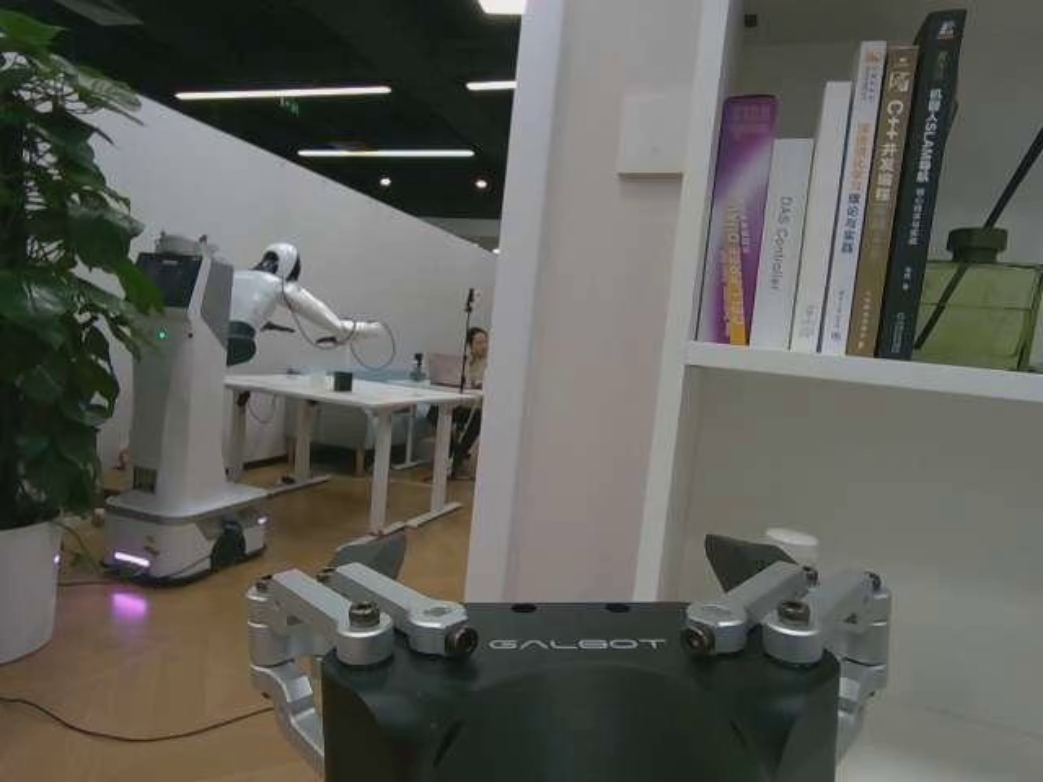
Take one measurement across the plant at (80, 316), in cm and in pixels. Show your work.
Actual span: about 130.2 cm
Edges: (80, 67), (80, 512)
Apparent span = 512 - 67 = 445 px
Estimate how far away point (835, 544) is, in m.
0.678
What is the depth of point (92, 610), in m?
2.242
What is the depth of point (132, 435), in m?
2.474
